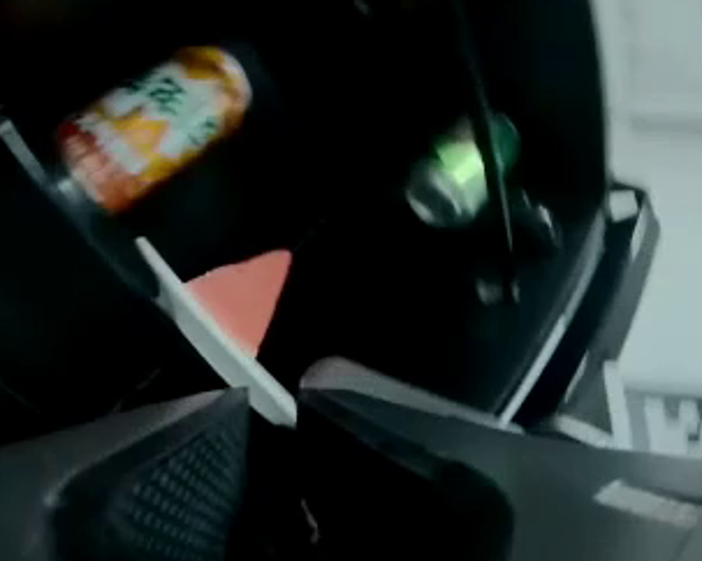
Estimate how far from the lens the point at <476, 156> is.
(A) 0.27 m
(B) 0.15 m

(A)

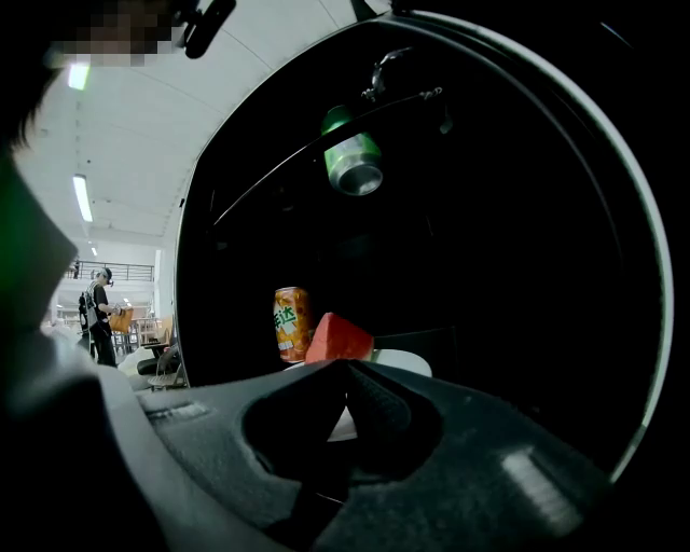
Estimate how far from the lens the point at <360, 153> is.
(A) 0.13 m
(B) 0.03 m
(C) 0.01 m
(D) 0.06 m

(A)

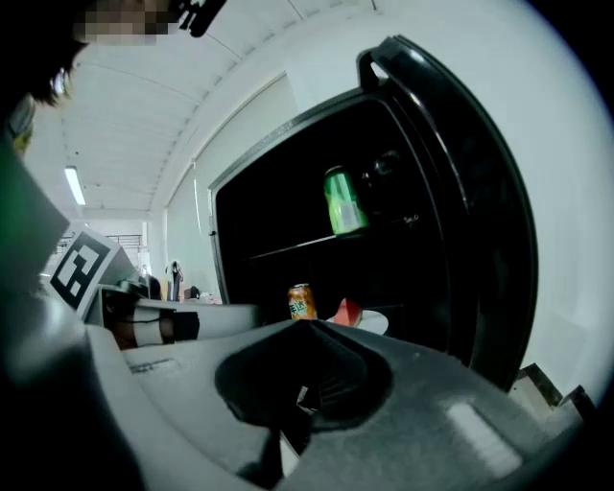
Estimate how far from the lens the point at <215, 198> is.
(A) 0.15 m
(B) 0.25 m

(B)

